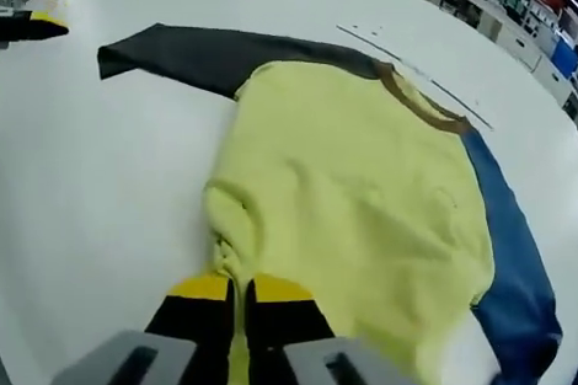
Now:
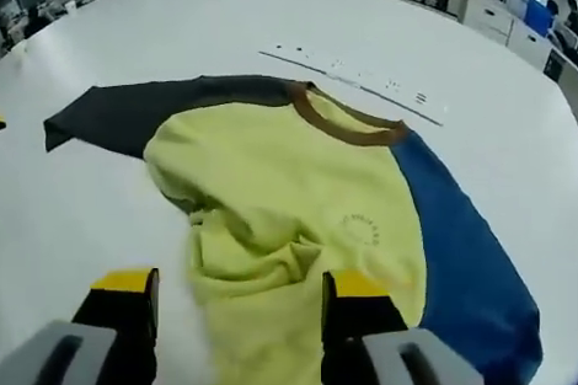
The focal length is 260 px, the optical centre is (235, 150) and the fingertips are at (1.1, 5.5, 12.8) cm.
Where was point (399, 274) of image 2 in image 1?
[474, 243]
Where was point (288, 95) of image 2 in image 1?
[376, 70]
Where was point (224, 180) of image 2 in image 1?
[318, 134]
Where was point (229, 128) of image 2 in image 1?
[323, 86]
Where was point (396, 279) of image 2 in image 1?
[473, 246]
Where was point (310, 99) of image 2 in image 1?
[395, 78]
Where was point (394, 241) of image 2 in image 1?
[467, 214]
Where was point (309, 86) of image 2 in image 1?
[392, 68]
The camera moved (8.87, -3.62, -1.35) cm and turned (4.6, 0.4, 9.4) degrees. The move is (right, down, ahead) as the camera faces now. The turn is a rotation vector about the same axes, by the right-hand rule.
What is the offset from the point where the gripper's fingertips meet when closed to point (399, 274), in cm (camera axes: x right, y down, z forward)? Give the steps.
Same point in image 1: (474, 243)
Lens distortion: too large to triangulate
Depth by eye ≈ 14.4 cm
Right of the camera ≈ 11.8 cm
Down from the camera ≈ 8.9 cm
Offset = (right, down, depth) − fingertips = (11.8, 8.9, 14.4) − (1.1, 5.5, 12.8) = (10.7, 3.4, 1.6) cm
Between the fingers? no
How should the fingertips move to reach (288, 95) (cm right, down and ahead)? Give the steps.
Same point in image 1: (376, 70)
Lens distortion: too large to triangulate
Depth by eye ≈ 29.2 cm
Right of the camera ≈ 6.2 cm
Down from the camera ≈ -6.4 cm
Offset = (right, down, depth) − fingertips = (6.2, -6.4, 29.2) − (1.1, 5.5, 12.8) = (5.1, -11.9, 16.4) cm
Between the fingers? no
